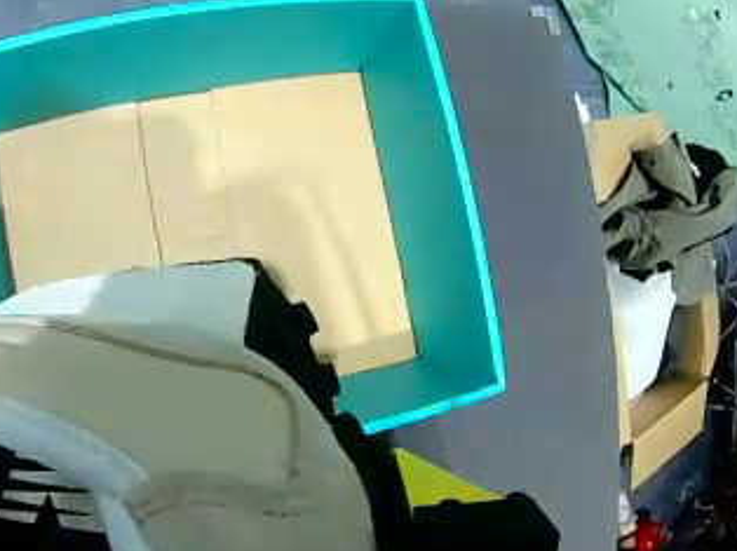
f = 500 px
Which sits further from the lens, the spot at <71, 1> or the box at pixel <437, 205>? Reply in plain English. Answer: The spot at <71, 1> is farther.
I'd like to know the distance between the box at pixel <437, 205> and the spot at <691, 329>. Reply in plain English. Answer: Somewhere around 49.0 in.
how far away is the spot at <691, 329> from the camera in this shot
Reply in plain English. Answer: It's 48.2 in away.
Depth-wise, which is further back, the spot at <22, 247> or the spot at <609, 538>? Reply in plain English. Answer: The spot at <609, 538> is the farther one.
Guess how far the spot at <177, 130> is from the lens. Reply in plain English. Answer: It's about 15.7 in away.
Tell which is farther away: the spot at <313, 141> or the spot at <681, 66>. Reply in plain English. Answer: It's the spot at <681, 66>.
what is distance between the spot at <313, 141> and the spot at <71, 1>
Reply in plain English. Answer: About 45.0 in apart.
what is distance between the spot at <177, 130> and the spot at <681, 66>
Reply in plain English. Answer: It comes to 90.7 in.
